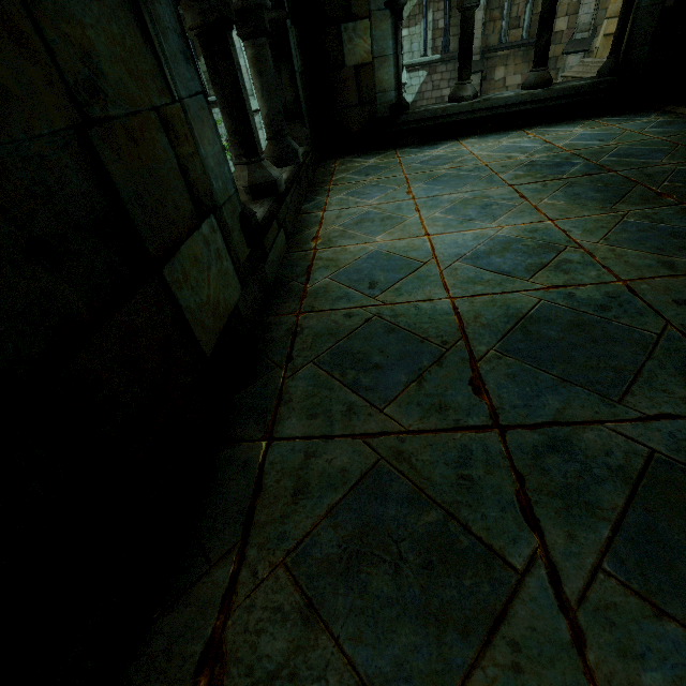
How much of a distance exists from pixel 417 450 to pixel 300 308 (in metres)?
1.15

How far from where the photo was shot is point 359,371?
5.14ft

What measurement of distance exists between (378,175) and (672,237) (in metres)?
2.86

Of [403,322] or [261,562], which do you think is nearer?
[261,562]

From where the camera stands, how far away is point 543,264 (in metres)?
2.03

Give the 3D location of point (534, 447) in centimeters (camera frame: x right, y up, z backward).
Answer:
(65, -35, -116)

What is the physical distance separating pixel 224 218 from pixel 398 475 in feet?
4.63

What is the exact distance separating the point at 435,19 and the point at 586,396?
21.0 m

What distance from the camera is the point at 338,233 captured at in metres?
2.87

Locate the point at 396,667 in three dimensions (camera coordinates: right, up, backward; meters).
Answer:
(0.12, -0.75, -0.80)

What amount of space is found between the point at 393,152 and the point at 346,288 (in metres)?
3.62

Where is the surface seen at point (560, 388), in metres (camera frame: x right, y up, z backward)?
(0.84, -0.18, -1.33)

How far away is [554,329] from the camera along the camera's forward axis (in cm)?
159

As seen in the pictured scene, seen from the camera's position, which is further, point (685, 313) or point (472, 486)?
point (685, 313)

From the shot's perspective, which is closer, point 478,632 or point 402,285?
point 478,632

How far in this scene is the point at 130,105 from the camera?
109 centimetres

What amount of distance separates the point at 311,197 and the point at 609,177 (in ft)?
9.03

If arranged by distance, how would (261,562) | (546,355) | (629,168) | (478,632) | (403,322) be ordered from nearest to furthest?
1. (478,632)
2. (261,562)
3. (546,355)
4. (403,322)
5. (629,168)

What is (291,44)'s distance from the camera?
3662 mm

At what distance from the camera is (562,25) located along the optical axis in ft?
49.8

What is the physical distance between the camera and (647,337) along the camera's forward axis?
1470 mm

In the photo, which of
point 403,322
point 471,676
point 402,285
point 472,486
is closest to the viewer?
point 471,676

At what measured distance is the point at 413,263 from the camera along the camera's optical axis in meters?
2.28
